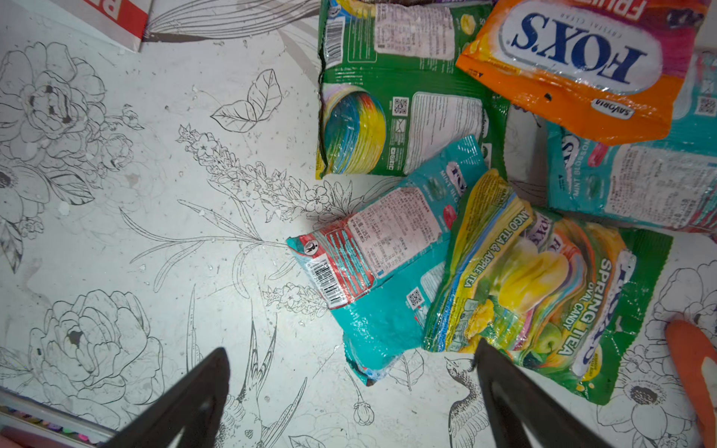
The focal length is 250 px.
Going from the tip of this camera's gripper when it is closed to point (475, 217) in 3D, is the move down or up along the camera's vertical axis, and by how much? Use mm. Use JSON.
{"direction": "up", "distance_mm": 51}

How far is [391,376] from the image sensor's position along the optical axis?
23.0cm

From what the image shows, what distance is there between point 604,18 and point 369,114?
15.3cm

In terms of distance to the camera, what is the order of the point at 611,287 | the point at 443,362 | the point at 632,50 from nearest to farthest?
the point at 632,50 → the point at 611,287 → the point at 443,362

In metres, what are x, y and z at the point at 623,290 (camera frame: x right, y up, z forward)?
(0.204, -0.051, 0.190)

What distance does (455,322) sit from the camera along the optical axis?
180 mm

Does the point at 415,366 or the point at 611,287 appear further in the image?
the point at 415,366

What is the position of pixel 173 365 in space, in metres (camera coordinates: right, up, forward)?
(-0.167, -0.130, 0.238)

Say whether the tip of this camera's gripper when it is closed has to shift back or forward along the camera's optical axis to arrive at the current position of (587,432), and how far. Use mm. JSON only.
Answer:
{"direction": "back", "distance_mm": 36}

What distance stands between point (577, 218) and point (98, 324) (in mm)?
425

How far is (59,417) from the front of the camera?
0.810 ft

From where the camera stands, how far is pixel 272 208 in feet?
0.735

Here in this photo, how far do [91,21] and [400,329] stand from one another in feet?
1.010

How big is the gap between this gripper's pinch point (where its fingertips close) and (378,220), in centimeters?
10.4

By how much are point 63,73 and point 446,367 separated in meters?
0.421

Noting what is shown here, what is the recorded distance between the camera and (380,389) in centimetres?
23.1

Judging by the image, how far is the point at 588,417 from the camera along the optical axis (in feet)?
0.736

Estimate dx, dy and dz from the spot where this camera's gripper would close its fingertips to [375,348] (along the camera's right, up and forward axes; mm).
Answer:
(18, -39, 91)

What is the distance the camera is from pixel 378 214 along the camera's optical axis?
0.185 meters

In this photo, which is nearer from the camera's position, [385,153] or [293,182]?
[385,153]

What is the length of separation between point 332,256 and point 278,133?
11.4 cm

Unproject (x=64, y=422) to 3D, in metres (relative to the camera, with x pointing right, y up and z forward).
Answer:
(-0.281, -0.188, 0.247)

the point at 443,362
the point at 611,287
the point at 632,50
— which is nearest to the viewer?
the point at 632,50

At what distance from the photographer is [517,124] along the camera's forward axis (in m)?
0.210

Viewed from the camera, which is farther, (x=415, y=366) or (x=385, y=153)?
(x=415, y=366)

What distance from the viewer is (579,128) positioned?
173 millimetres

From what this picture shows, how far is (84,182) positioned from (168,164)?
3.18 inches
